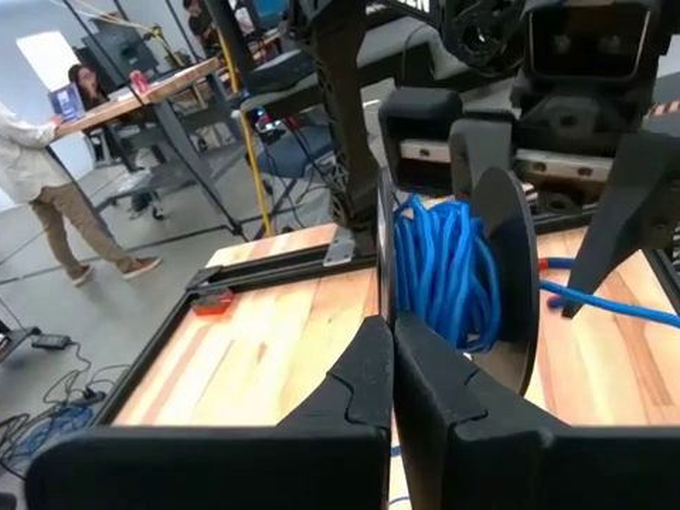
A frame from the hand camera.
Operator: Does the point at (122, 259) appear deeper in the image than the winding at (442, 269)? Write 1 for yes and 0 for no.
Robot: 1
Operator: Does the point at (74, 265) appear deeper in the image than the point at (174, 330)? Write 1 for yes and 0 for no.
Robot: 1
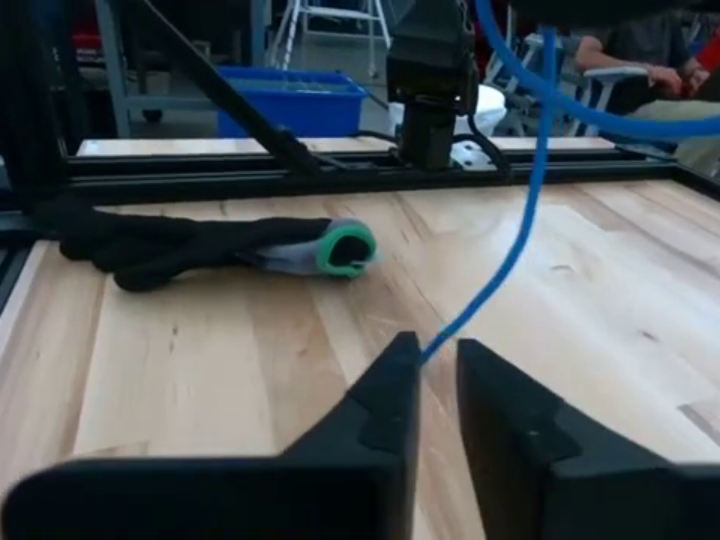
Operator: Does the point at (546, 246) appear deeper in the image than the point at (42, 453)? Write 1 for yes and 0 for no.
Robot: 1
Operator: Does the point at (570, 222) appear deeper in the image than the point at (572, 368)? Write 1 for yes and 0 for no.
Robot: 1
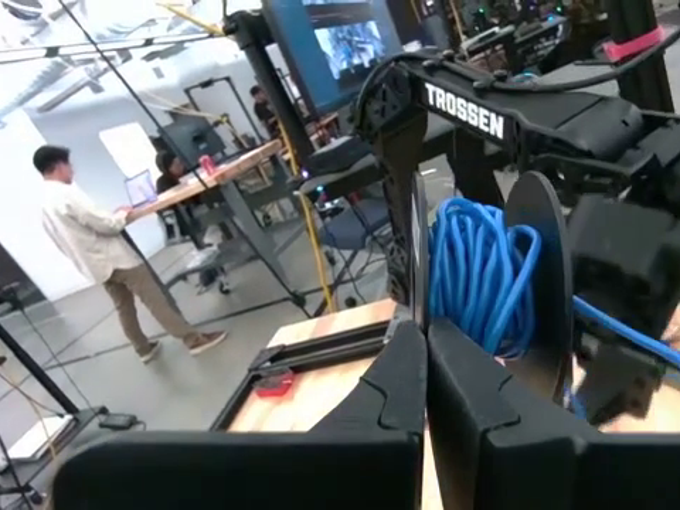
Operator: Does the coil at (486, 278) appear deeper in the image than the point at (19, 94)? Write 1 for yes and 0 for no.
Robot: 0
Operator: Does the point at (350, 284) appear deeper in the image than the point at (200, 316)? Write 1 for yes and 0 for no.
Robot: 0
